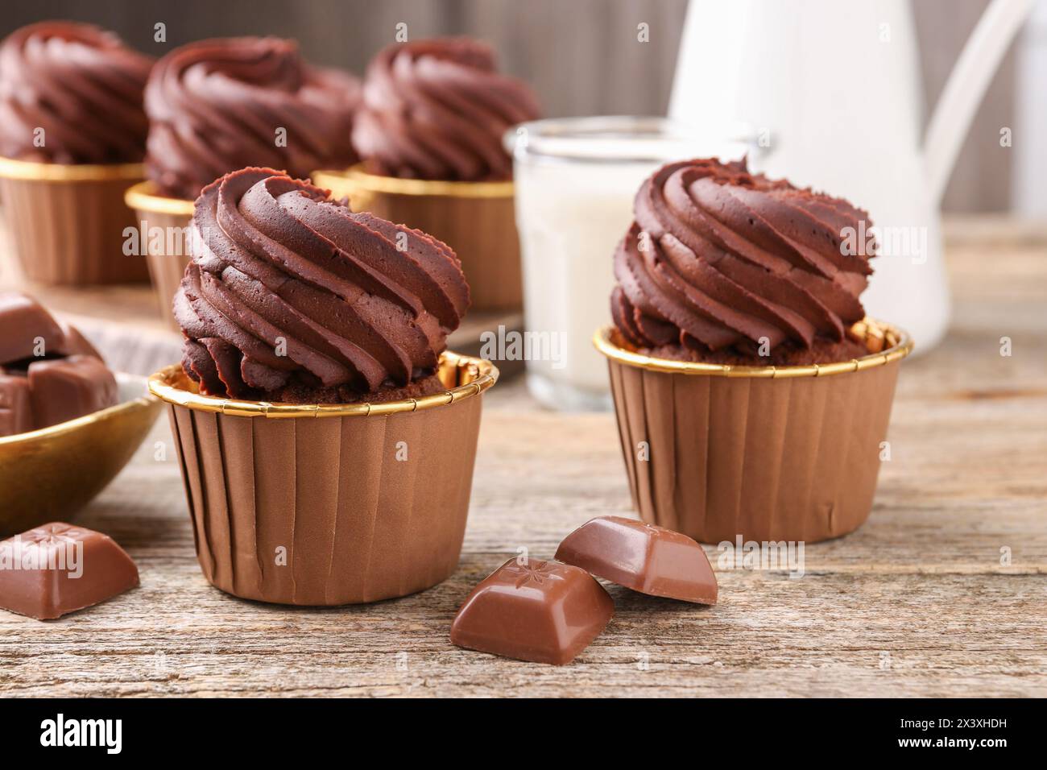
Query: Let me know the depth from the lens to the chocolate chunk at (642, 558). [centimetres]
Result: Approx. 35.7 cm
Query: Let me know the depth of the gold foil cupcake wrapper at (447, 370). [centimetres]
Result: Approx. 39.1 cm
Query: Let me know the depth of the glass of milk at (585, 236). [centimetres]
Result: Approx. 48.5 cm
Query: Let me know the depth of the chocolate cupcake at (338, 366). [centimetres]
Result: Approx. 35.4 cm
